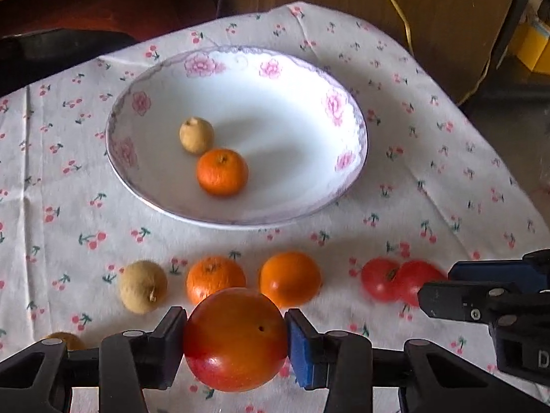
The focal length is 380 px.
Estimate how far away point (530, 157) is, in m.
0.683
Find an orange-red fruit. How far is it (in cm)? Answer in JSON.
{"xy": [235, 346], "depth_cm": 12.8}
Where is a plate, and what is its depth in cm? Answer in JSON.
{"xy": [354, 113], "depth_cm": 25.8}
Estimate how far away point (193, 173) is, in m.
0.255
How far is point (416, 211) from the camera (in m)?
0.253
